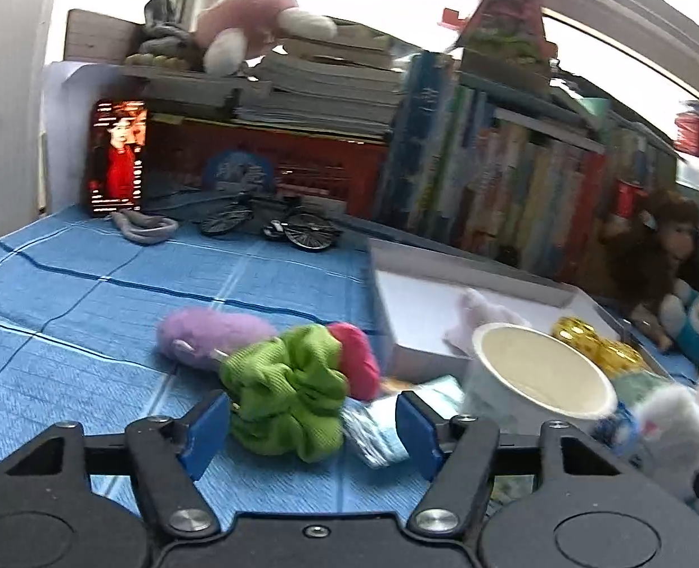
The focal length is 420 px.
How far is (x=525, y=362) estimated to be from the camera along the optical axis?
21.3 centimetres

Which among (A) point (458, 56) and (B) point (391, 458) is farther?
(A) point (458, 56)

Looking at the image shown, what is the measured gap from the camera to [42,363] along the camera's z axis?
21.2cm

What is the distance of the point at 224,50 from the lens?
46.0cm

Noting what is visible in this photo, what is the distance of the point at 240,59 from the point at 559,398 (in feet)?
1.672

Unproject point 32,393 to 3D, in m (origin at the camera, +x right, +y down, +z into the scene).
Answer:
(-0.185, 0.064, 0.189)

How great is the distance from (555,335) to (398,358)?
182mm

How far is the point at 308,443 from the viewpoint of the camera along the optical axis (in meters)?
0.207

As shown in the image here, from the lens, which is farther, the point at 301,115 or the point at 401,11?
the point at 401,11

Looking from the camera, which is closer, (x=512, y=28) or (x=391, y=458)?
(x=391, y=458)

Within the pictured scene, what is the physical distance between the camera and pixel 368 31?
20.55 inches

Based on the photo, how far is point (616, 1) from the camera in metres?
0.579

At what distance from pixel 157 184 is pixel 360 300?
0.359m

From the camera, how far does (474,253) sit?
0.669 meters

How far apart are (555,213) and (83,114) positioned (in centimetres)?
72.8

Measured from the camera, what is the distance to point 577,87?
0.608 metres

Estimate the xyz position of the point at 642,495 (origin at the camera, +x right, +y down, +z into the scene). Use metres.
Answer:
(0.056, 0.038, 0.057)

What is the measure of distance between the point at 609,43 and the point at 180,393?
988mm

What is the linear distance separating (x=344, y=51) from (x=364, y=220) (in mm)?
248

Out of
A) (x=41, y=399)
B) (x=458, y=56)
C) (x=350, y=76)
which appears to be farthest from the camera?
(x=458, y=56)

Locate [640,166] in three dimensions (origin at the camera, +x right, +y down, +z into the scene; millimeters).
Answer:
(544, -219, 623)

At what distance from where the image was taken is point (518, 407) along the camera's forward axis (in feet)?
0.516

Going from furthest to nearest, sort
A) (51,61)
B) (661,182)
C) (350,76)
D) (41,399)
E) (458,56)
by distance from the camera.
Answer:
(661,182) → (458,56) → (350,76) → (51,61) → (41,399)
